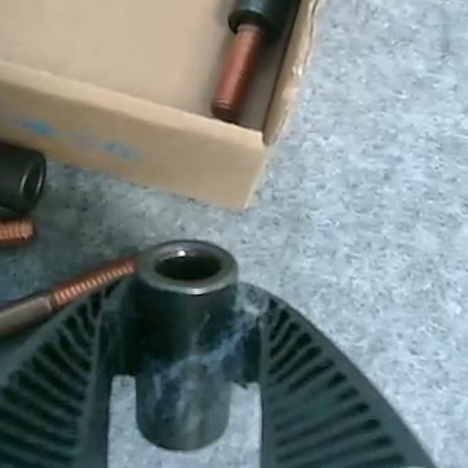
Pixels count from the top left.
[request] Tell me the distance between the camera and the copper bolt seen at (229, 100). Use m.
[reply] The depth is 0.198 metres.
